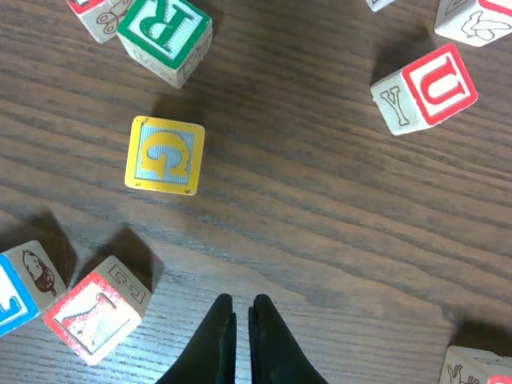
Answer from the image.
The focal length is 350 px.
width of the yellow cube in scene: 3 centimetres.
